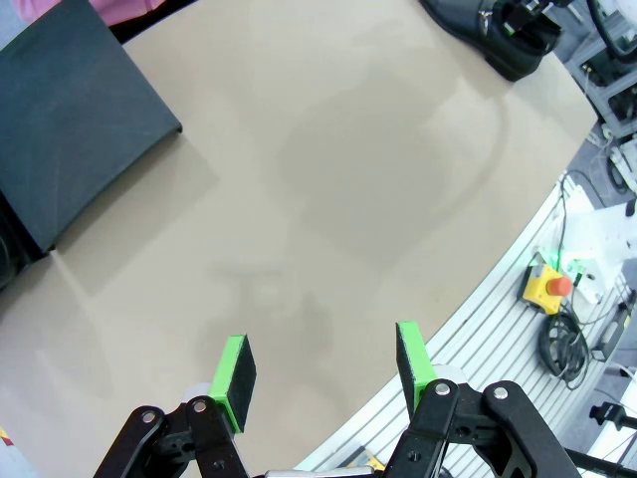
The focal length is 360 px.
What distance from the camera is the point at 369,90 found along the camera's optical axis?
480mm

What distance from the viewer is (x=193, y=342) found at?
39.4 centimetres

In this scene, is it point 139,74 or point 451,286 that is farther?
point 451,286

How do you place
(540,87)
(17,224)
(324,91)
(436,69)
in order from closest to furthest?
(17,224) → (324,91) → (436,69) → (540,87)

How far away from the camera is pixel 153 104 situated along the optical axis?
34.8cm

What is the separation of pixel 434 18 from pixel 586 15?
3.575m

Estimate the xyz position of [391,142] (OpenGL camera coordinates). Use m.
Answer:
(0.098, 0.139, -0.476)

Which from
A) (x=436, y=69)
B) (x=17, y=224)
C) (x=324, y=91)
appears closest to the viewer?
(x=17, y=224)

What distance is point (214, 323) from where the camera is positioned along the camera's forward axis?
40.2 cm

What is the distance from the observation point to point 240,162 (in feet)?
1.412

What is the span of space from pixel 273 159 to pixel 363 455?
476 millimetres

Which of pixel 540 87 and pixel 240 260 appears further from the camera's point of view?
pixel 540 87

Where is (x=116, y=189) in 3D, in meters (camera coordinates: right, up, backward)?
(-0.251, 0.068, -0.395)

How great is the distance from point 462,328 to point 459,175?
28.7 cm

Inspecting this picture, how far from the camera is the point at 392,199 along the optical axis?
465mm

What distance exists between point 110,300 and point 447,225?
1.463 feet

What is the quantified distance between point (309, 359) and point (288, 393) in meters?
0.049

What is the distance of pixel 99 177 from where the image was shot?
0.333m

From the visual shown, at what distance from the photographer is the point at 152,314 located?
38.8 centimetres

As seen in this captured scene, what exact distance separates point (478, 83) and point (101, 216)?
0.600 meters

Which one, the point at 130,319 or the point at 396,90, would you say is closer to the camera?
the point at 130,319

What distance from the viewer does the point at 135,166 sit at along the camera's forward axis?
0.403 meters

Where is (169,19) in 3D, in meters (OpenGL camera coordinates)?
(-0.225, 0.335, -0.433)
